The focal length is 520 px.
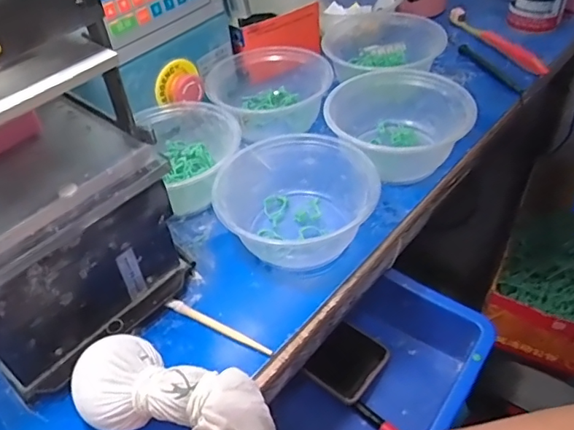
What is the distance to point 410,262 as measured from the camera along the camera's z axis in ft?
4.31

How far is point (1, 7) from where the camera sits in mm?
238

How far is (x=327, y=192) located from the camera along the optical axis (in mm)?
481

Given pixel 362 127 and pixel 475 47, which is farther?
pixel 475 47

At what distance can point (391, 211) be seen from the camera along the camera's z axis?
48.0 cm

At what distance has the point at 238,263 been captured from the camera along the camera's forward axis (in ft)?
1.48

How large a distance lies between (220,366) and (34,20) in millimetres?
257

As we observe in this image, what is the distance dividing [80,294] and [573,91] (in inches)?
31.22

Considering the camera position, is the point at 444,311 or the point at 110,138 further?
the point at 444,311

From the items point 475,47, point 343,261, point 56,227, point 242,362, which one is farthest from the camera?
point 475,47

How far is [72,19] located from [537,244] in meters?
0.71

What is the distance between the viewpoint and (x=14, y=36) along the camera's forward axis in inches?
9.77

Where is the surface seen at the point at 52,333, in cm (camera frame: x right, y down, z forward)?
(-16.6, 8.4, 35.8)

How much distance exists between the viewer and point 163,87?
0.54 metres

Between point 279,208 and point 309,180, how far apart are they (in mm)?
39

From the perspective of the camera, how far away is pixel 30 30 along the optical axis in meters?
0.25

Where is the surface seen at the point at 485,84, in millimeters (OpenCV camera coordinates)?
(231, -152, 621)

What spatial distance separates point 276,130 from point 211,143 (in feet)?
0.24

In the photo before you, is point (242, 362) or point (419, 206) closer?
point (242, 362)

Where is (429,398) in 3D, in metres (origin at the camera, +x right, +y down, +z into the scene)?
(0.135, 0.175, 0.502)

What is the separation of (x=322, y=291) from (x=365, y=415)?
0.14 meters

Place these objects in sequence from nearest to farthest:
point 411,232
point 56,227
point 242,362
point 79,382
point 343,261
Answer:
1. point 56,227
2. point 79,382
3. point 242,362
4. point 343,261
5. point 411,232

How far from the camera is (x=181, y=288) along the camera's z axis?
0.42 m
